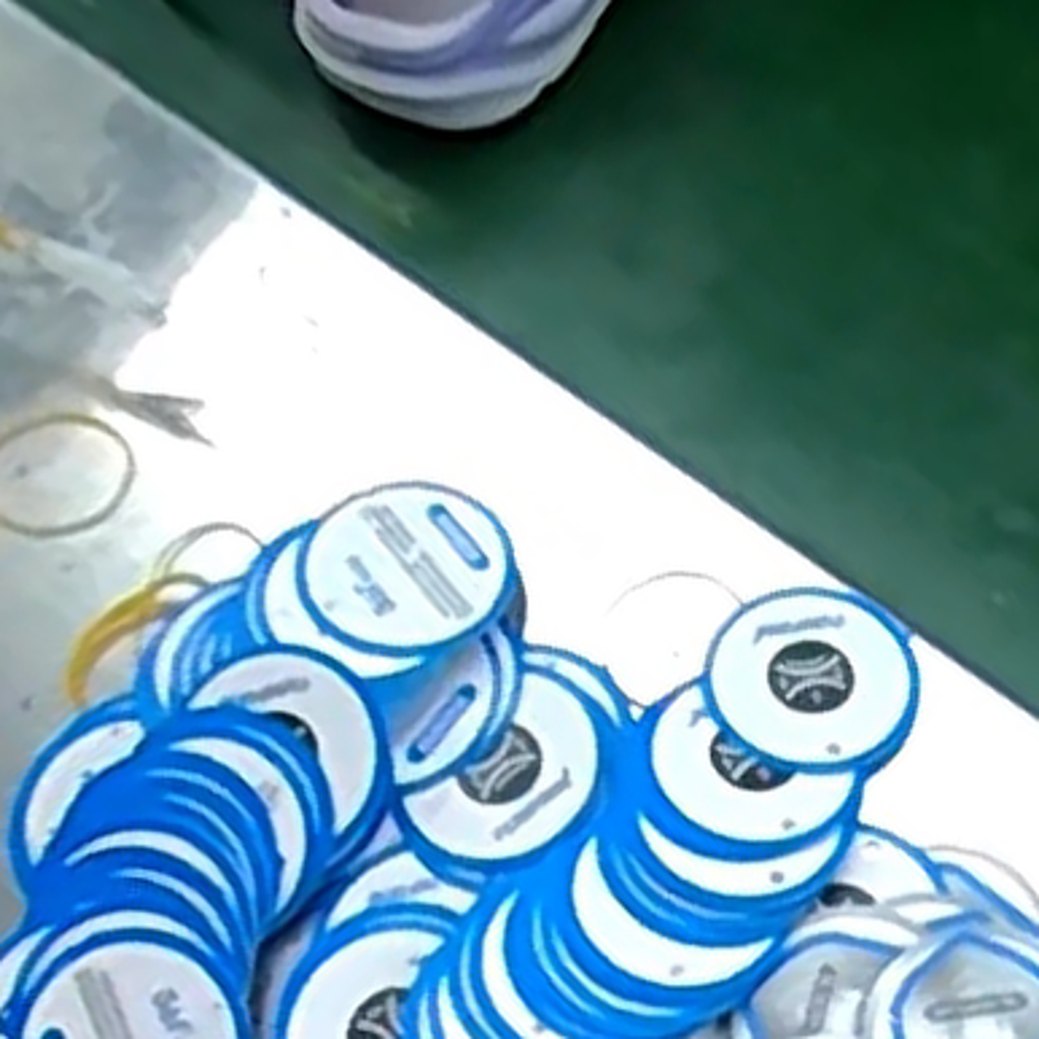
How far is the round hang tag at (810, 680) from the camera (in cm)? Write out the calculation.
Edges: (700, 683), (920, 684)
Physical size ~ 5.0 cm
Size in pixels = sqrt((920 - 700)**2 + (684 - 683)**2) = 220 px
Focal length ~ 1890 px
Distance from the camera = focal length * physical size / size in pixels = 1890 * 5.0 / 220 = 43.0 cm
